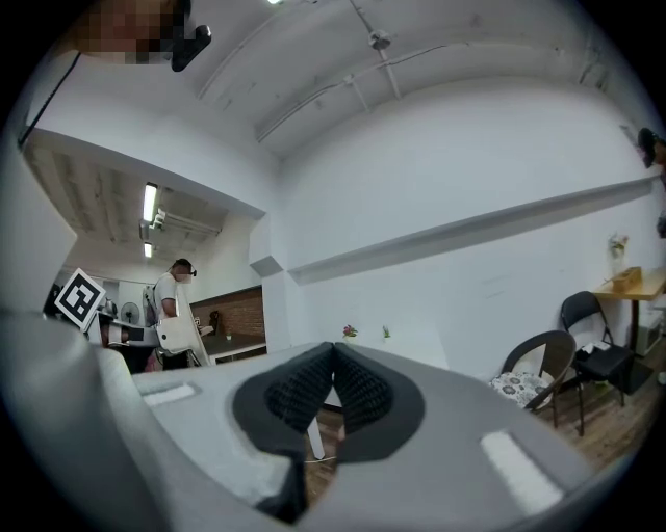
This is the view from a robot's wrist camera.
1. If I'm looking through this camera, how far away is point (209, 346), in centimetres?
It's roughly 142.5 centimetres from the lens.
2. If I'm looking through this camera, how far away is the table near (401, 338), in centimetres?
It's roughly 107.8 centimetres from the lens.
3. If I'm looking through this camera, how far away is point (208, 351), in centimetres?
It's roughly 123.1 centimetres from the lens.
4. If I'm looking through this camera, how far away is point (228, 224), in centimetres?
It's roughly 270.9 centimetres from the lens.
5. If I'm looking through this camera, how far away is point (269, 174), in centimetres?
It's roughly 175.7 centimetres from the lens.
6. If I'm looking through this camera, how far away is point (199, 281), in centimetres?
It's roughly 331.3 centimetres from the lens.
